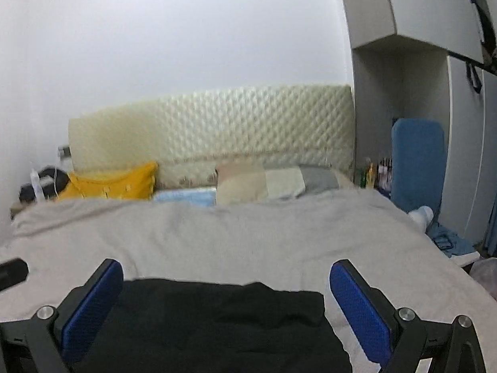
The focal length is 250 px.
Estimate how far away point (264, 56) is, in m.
1.222
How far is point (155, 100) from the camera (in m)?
1.273
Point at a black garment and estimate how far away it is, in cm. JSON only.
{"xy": [191, 364], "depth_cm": 23.4}
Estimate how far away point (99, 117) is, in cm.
130.9
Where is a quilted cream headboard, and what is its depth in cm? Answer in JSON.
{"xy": [282, 125], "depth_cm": 125.3}
